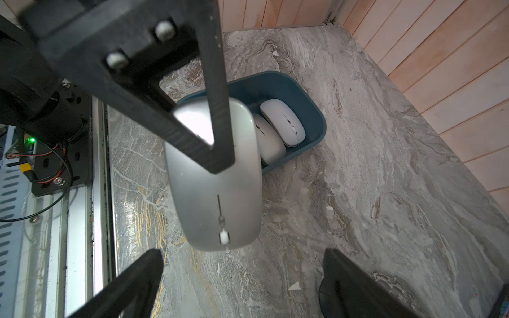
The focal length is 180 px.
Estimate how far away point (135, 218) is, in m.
0.261
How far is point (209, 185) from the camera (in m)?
0.107
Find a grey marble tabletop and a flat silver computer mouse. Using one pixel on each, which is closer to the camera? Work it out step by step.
Grey marble tabletop: pixel (358, 193), depth ≈ 33.3 cm
Flat silver computer mouse: pixel (214, 179), depth ≈ 10.6 cm
Depths: 10.6 < 33.3
Closer: flat silver computer mouse
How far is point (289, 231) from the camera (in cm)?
28.5
